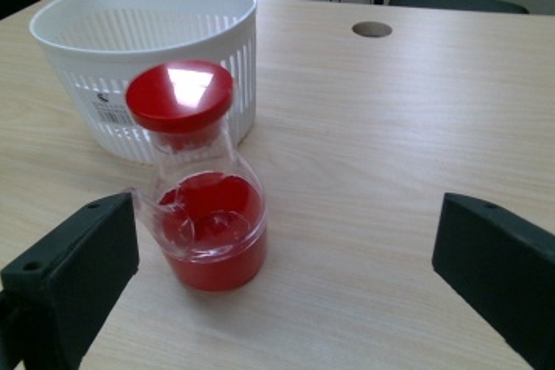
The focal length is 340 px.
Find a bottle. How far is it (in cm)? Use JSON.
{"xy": [204, 198], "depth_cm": 14.9}
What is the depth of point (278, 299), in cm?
19.1
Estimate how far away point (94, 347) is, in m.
0.178
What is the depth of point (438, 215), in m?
0.226
